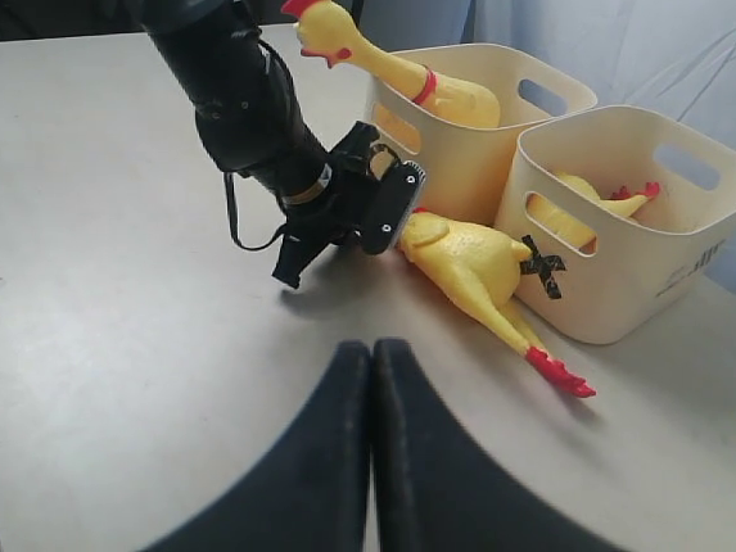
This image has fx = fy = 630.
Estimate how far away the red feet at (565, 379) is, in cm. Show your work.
Actual span ≈ 6.0 cm
Edge pixels: (528, 350), (587, 397)
Span in pixels = √((587 − 528)² + (397 − 350)²) = 75 px
Depth = focal length × actual span / span in pixels = 630 × 6.0 / 75 = 50.4 cm
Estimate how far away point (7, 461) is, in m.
0.406
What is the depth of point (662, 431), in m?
0.517
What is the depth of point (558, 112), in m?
0.800
